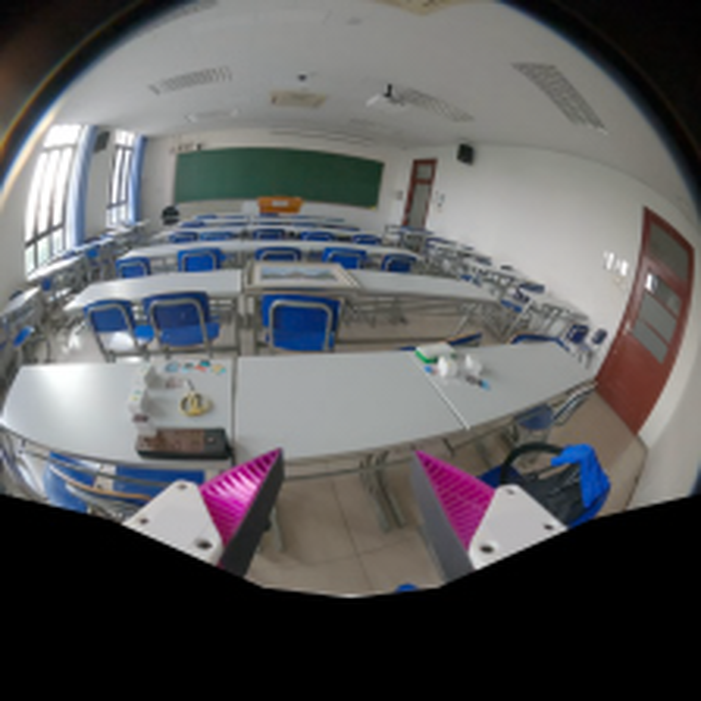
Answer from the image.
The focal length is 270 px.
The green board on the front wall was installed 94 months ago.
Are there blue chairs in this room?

Yes, there are

Check whether the green chalkboard at pixel (276, 176) lies at a greater depth than the point at (361, 502). Answer yes or no.

Yes

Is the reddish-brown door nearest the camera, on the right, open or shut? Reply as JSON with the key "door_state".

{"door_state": "shut"}

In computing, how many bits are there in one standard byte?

Eight bits

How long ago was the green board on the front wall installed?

The green board was installed 94 months ago.

Let me check the distance from the point at (314, 327) to the green chalkboard at pixel (276, 176). Report lengths in feet. Write numbers in words.

Twenty-one feet

What's the camera-distance offset of the point at (267, 154) beyond the point at (539, 427) (feet)? Write numbers in words.

Fourteen feet

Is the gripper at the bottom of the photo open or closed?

Open

